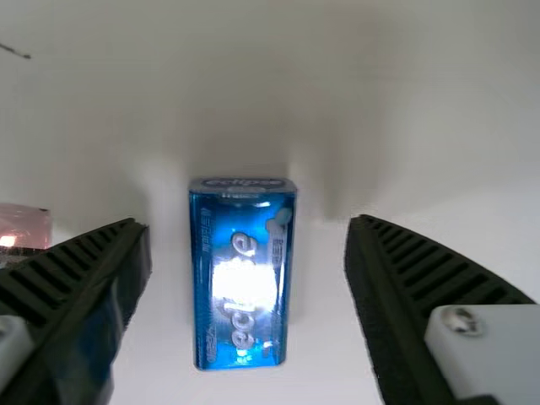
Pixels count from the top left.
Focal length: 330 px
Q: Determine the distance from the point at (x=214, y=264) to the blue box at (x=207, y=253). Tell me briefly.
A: They're about 0.2 inches apart.
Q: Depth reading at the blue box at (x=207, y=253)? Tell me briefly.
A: It's about 4.5 inches away.
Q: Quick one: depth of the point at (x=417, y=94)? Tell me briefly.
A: 5.2 inches or so.
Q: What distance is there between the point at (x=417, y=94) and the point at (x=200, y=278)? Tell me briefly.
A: Approximately 4.4 inches.
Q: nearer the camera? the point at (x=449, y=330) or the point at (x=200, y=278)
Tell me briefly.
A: The point at (x=449, y=330), it seems.
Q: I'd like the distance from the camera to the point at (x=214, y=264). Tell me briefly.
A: Looks like 4.6 inches.
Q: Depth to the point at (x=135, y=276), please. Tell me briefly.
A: Roughly 4.2 inches.
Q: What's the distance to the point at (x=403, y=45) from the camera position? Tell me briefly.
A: 4.9 inches.
